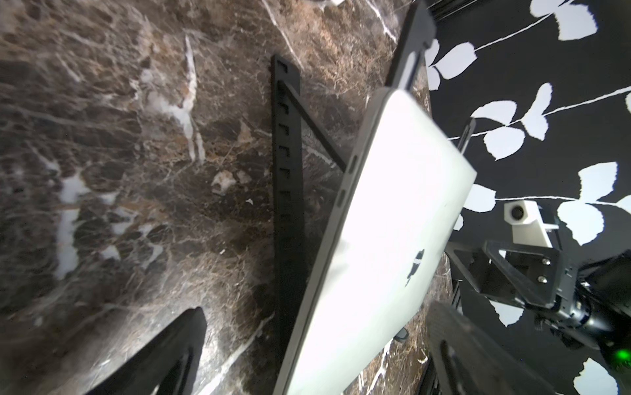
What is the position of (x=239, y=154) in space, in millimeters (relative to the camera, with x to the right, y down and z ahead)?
(-48, -24, 150)

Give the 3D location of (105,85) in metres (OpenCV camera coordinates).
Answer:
(-0.094, -0.046, 0.101)

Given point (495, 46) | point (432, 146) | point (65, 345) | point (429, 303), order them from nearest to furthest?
point (65, 345) < point (432, 146) < point (429, 303) < point (495, 46)

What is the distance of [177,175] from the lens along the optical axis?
4.75 inches

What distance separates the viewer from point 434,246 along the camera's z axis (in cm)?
23.1

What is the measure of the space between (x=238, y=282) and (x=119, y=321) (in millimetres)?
58

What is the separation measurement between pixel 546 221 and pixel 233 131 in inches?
15.57

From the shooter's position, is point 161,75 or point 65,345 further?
point 161,75

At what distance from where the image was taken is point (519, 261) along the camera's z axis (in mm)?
266

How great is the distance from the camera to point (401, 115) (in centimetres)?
9.8

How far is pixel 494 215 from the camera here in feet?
1.938

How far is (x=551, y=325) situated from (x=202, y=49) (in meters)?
0.452

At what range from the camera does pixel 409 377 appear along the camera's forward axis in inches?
13.01

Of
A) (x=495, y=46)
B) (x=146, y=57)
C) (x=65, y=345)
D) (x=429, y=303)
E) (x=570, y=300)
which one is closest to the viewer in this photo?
(x=65, y=345)

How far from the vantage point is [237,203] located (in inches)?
5.74

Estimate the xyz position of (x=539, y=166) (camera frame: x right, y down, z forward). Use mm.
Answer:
(550, -56, 527)

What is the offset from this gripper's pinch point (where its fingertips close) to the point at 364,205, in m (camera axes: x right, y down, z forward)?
(0.024, -0.045, 0.002)

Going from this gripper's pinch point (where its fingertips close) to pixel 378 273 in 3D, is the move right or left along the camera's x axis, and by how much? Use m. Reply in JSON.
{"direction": "right", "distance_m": 0.041}

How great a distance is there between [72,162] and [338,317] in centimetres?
13.5

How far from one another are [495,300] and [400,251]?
252 mm

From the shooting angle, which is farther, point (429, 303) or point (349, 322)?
point (429, 303)

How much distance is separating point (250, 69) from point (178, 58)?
0.049m

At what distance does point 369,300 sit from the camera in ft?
0.456

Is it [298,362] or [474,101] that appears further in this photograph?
[474,101]

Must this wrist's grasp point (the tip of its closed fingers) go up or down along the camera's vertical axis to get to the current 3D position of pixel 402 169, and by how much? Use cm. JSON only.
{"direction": "up", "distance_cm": 6.1}

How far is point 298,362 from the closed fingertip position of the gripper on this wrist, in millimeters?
20

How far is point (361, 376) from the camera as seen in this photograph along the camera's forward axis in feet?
0.778
